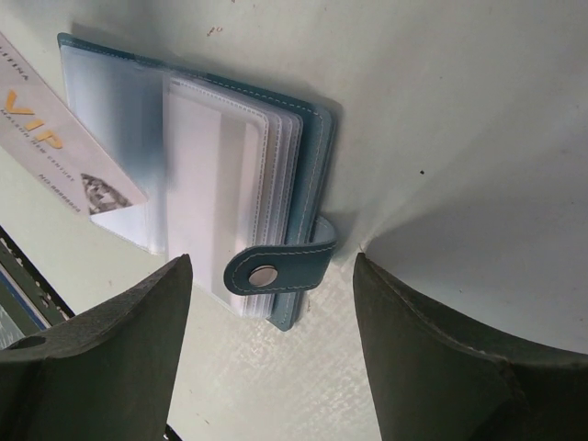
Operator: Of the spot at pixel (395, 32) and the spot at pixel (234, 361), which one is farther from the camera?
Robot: The spot at pixel (234, 361).
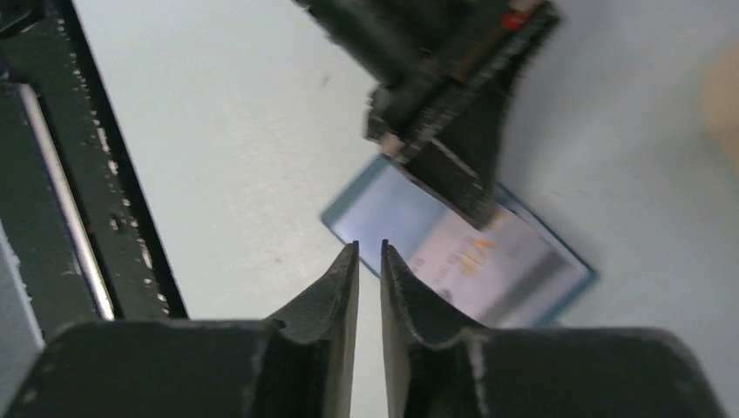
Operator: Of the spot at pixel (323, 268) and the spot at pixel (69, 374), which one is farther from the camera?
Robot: The spot at pixel (323, 268).
